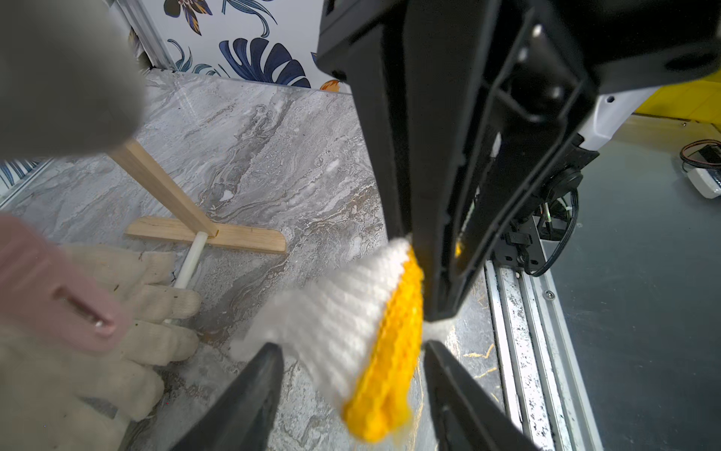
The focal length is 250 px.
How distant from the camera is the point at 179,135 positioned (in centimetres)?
47.1

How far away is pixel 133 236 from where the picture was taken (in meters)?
0.355

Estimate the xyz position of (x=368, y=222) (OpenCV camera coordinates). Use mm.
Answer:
(20, 13, 385)

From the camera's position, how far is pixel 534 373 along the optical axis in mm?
290

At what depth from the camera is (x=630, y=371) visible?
0.292 m

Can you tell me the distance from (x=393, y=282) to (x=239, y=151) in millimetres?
451

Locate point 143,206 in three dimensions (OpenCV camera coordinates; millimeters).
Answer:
(-324, -10, 385)

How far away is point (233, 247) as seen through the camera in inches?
13.74

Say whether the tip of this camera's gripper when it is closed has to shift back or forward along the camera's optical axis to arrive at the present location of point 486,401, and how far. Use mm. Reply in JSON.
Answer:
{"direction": "back", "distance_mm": 32}

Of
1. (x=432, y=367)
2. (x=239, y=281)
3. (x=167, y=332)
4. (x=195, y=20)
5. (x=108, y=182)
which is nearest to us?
(x=432, y=367)

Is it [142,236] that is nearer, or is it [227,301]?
[227,301]

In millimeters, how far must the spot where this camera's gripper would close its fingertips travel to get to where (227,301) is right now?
277

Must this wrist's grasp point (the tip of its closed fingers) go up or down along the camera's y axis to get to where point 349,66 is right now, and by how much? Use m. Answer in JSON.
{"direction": "up", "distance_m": 0.092}

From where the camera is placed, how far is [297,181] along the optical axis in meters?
0.423

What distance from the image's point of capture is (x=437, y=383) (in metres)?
0.070

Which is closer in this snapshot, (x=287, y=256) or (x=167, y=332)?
(x=167, y=332)

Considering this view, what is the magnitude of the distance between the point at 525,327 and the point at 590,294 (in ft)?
0.358

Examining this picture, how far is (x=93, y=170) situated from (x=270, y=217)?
31.7 cm

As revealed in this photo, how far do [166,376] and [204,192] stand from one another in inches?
9.37

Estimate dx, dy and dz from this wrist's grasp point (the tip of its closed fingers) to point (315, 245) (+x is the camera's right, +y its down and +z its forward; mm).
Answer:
(-58, -8, 267)

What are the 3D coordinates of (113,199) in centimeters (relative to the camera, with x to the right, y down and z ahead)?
(-37.4, -1.9, 38.9)

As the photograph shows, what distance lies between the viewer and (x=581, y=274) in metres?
0.352

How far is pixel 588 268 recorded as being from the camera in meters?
0.357

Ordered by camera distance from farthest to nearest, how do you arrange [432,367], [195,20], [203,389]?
[195,20] > [203,389] > [432,367]

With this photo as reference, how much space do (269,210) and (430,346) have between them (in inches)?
13.69

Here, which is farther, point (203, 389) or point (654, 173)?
point (654, 173)

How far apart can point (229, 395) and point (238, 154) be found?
450 millimetres
